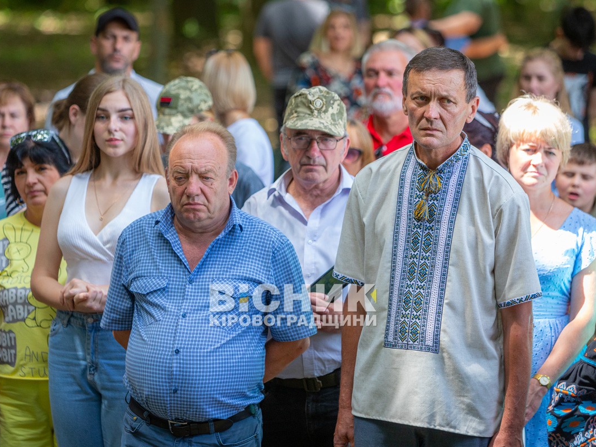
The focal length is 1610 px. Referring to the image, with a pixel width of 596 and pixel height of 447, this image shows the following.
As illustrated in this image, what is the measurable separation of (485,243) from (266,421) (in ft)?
7.44

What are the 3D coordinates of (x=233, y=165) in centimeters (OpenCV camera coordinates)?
(-26, -23, 642)

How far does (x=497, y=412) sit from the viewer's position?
535 centimetres

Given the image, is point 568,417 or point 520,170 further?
point 520,170

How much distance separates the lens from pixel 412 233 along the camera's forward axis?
5.45 metres

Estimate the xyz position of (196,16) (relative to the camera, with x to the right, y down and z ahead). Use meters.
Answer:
(-2.15, -4.38, 34.12)

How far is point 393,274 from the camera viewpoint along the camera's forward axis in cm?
548

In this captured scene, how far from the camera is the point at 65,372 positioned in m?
6.86

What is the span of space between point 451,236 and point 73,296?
196cm

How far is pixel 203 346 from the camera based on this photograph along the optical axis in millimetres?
5851

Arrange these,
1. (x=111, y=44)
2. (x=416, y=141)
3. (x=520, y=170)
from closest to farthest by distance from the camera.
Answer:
(x=416, y=141)
(x=520, y=170)
(x=111, y=44)

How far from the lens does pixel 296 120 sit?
23.8ft

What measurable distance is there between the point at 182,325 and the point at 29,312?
189 cm

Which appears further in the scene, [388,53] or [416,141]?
[388,53]

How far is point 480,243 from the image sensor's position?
5256 mm

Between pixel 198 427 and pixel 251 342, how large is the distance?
0.39 meters

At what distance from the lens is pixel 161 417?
19.5 ft

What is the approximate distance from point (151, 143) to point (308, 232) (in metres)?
0.87

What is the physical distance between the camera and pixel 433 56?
5286 millimetres

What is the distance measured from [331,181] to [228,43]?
2746 centimetres

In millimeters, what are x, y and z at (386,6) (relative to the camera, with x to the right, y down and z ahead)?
(2096, -5141, 38288)

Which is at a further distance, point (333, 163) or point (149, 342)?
point (333, 163)

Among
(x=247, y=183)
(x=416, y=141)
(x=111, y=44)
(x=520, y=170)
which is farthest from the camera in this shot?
(x=111, y=44)
